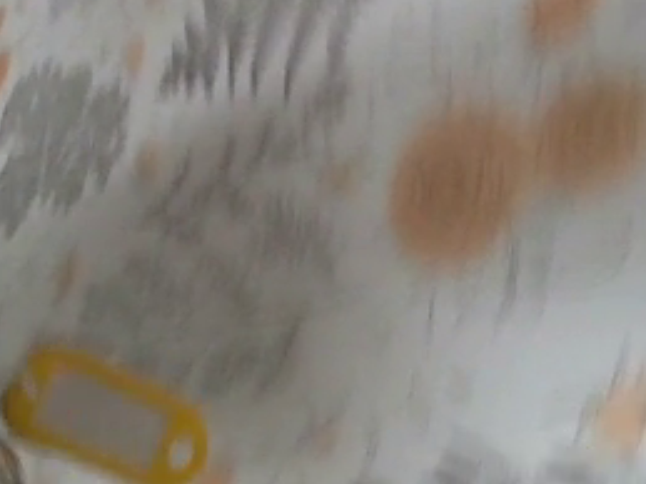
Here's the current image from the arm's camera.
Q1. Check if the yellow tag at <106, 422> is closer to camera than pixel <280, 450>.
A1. No

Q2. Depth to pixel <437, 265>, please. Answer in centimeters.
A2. 26.1 centimeters

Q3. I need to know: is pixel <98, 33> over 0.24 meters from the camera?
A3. Yes

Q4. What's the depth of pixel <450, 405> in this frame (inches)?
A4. 9.8 inches

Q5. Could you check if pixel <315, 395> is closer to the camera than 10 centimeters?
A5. No

